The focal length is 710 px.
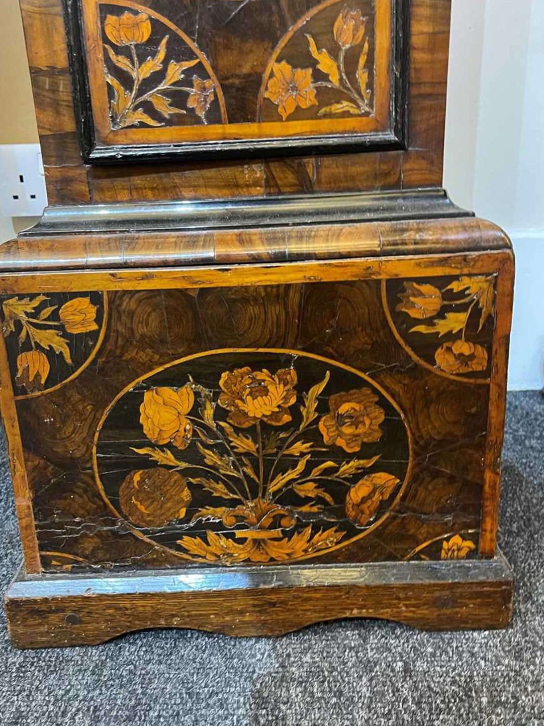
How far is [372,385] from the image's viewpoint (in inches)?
26.8

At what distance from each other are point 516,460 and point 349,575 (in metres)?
0.49

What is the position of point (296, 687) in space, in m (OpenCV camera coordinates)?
(0.02, 0.32, 0.68)

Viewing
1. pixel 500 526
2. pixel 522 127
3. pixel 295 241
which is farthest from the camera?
pixel 522 127

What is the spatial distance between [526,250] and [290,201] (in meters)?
0.73

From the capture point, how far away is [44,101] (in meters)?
0.67

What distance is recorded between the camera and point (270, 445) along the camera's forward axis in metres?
0.70

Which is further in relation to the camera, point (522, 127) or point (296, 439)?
point (522, 127)

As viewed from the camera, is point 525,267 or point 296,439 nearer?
point 296,439

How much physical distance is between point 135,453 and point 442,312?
33 centimetres

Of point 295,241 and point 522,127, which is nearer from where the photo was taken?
point 295,241

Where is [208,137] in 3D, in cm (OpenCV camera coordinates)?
(-6, -21, 68)

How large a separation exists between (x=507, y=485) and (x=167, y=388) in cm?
60

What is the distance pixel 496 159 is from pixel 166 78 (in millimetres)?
758

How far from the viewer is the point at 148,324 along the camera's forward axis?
659 millimetres

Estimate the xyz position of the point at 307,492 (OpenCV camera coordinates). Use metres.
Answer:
(0.04, 0.13, 0.71)

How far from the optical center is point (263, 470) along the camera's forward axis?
2.32 ft

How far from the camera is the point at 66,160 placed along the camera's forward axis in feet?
2.25

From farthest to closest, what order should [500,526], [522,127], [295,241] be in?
[522,127] → [500,526] → [295,241]

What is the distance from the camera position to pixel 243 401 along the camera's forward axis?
2.25ft

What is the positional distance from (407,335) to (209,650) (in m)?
0.38

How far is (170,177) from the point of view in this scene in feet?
2.28

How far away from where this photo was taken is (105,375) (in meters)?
0.67
